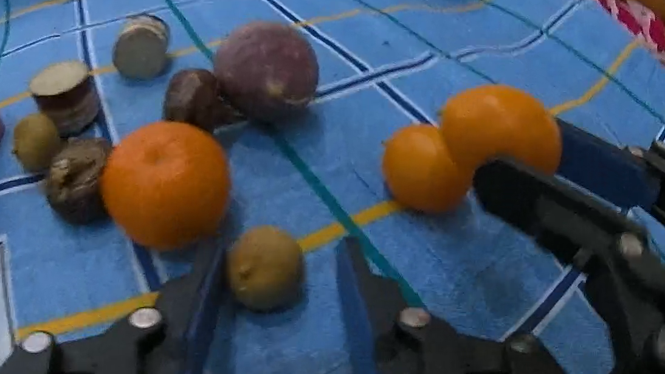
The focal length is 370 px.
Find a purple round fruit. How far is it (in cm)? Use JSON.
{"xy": [265, 65], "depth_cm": 15.7}
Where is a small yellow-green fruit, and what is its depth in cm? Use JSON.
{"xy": [265, 260], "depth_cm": 10.7}
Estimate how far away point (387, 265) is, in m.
0.131
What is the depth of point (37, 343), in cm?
6.1
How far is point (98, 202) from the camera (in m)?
0.132
